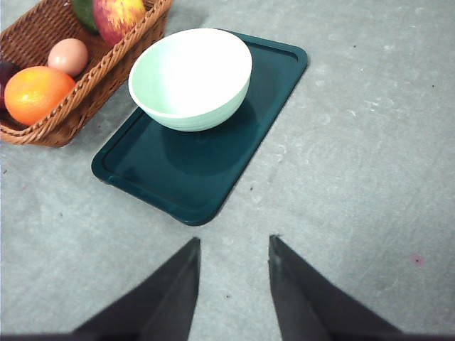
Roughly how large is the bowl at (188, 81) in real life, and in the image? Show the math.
True size ~ 12.7 cm
Opposite edges: (129, 79), (249, 79)
Size in pixels = 249 - 129 = 120 px
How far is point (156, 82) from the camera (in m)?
0.371
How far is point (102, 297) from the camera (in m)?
0.293
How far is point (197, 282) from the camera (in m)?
0.112
